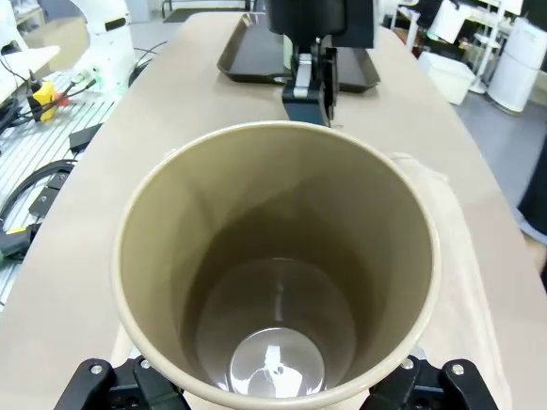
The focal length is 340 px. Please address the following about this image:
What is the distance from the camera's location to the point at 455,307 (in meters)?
0.273

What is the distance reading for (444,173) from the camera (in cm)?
43.1

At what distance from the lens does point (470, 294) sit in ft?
0.988

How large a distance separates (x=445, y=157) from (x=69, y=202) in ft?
1.677

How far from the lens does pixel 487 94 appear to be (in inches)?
103.45

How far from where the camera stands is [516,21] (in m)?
2.011

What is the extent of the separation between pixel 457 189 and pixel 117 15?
822 mm

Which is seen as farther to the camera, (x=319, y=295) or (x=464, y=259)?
(x=464, y=259)

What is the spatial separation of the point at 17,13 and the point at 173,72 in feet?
10.090

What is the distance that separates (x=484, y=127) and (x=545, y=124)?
3.390ft

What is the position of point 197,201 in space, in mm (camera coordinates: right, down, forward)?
(-29, -1, 126)

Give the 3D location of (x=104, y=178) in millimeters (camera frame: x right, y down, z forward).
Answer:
(-209, -34, 389)

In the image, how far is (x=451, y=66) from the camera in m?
2.276

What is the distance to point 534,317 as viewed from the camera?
281mm

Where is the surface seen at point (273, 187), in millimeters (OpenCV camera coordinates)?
(0, -7, 138)

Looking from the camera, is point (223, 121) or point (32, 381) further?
point (223, 121)

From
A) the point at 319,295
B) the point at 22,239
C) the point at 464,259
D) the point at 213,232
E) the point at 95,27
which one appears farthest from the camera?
the point at 95,27

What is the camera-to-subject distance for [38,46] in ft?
6.760

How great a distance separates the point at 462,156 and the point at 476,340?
31.1 cm

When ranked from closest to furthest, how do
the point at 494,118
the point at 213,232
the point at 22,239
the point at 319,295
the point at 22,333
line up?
the point at 213,232 → the point at 319,295 → the point at 22,333 → the point at 22,239 → the point at 494,118

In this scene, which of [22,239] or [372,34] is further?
[22,239]

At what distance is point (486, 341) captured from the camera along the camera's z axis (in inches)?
10.44

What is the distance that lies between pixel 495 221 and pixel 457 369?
0.371m
